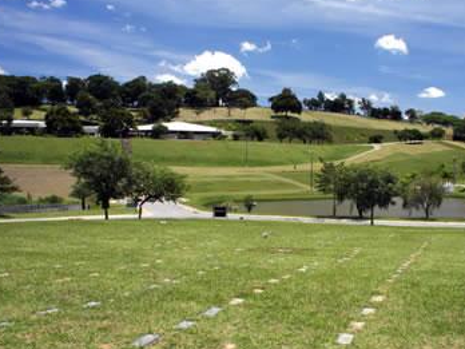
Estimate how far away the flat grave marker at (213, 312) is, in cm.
929.7
